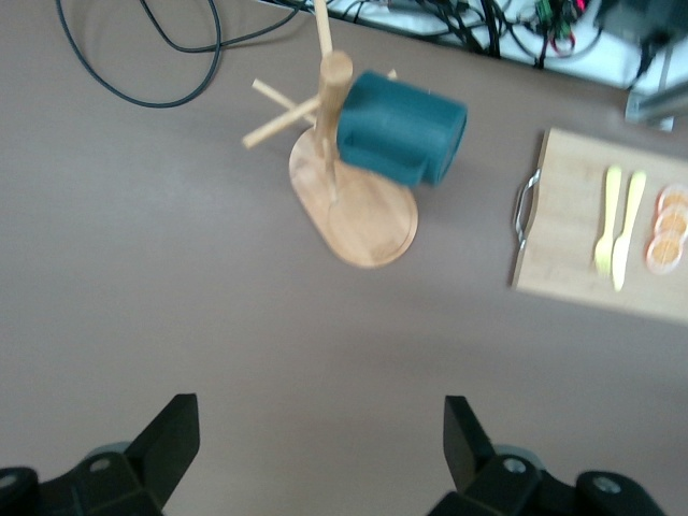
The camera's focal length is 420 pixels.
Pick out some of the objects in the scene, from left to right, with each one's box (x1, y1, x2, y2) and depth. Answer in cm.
1. wooden mug tree: [243, 0, 418, 268], 59.3 cm
2. teal mug: [336, 71, 467, 186], 33.5 cm
3. wooden cutting board: [513, 129, 688, 325], 61.5 cm
4. yellow fork: [594, 166, 621, 277], 61.8 cm
5. yellow knife: [612, 171, 646, 292], 61.7 cm
6. orange slice: [646, 231, 683, 274], 62.8 cm

